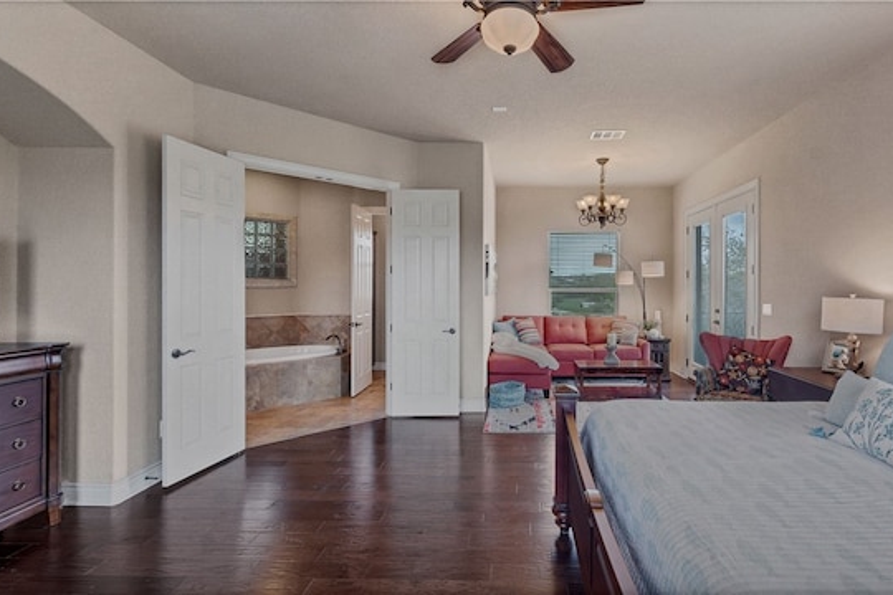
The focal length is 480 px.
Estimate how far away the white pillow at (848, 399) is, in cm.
213.1
